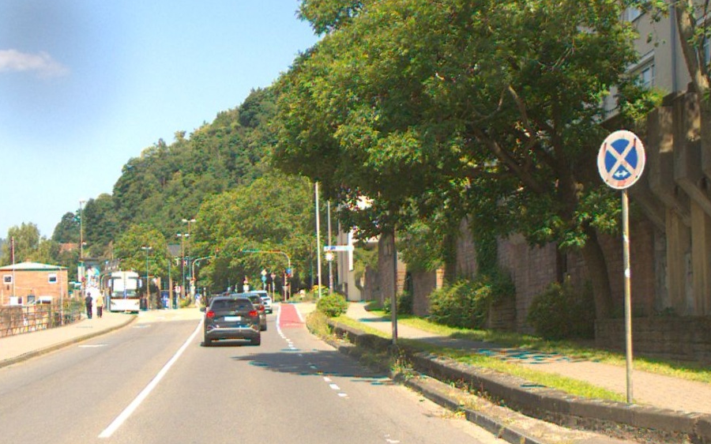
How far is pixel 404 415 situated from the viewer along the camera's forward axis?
16800 mm

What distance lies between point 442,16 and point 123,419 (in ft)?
32.7

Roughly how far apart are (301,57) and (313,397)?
10085 millimetres

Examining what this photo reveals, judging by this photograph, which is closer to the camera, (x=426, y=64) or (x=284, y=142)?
(x=426, y=64)

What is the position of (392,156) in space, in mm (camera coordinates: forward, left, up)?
(22234, -629, 1078)

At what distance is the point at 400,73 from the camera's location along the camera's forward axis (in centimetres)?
2241

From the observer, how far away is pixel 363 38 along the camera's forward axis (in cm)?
2547

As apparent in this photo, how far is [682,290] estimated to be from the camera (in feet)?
82.7

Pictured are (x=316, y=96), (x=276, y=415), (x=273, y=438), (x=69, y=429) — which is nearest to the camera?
(x=273, y=438)

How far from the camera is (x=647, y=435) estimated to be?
496 inches

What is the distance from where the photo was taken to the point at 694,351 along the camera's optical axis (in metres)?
21.9

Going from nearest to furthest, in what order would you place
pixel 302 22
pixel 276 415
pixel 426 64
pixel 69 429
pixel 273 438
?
pixel 273 438
pixel 69 429
pixel 276 415
pixel 426 64
pixel 302 22

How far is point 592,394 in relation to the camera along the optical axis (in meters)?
15.6

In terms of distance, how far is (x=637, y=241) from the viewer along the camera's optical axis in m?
27.3

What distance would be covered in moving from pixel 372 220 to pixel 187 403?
1059 centimetres

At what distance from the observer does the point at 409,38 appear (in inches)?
881

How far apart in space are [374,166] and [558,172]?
21.4 feet

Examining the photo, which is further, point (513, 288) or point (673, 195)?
point (513, 288)

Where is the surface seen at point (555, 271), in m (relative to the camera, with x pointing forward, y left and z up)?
(34.06, -5.26, -1.24)

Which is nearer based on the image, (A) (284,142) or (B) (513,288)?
(A) (284,142)

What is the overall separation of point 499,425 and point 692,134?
10105mm

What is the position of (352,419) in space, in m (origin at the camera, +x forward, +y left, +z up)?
(16.73, 0.04, -2.47)

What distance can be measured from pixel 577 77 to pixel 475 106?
2034 mm
